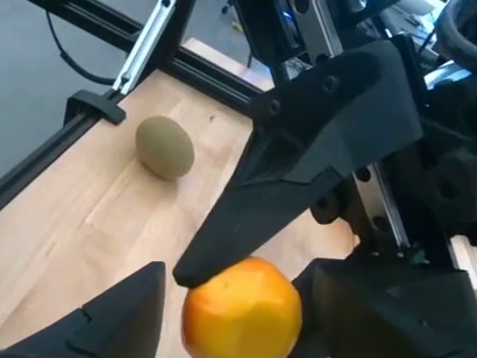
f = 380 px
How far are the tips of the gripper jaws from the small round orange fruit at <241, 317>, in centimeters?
2.6 centimeters
